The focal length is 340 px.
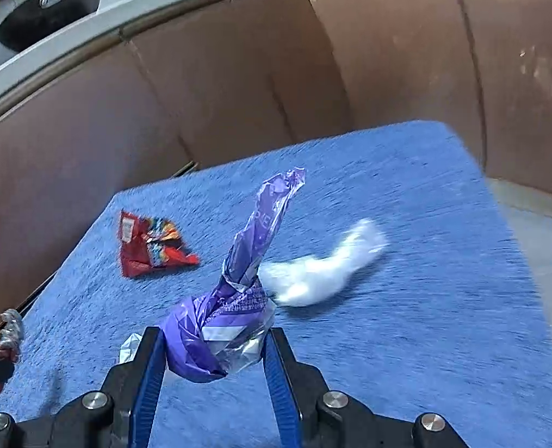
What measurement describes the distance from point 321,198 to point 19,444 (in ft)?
1.09

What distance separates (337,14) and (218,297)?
98.7 cm

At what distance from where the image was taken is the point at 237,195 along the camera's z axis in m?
0.42

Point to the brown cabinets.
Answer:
(545, 64)

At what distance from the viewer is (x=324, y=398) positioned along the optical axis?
7.4 centimetres

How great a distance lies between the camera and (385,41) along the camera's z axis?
80.3 centimetres

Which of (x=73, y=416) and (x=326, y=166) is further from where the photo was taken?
(x=326, y=166)

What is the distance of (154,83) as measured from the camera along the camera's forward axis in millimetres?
598

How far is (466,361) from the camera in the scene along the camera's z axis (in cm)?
16.8

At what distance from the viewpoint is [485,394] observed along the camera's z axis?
14.7 cm

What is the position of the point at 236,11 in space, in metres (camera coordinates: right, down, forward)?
(-0.070, -0.517, 0.689)

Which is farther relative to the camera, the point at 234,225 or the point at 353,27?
the point at 353,27

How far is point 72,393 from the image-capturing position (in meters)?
0.24

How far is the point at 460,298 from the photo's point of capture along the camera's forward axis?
20.4 centimetres

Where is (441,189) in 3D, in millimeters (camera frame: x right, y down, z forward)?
(163, -36, 298)

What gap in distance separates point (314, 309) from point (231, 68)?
651mm

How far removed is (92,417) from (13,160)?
22.58 inches

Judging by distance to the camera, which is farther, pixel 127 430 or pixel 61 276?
pixel 61 276

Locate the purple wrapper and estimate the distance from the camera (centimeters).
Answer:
(219,325), 11.1 centimeters
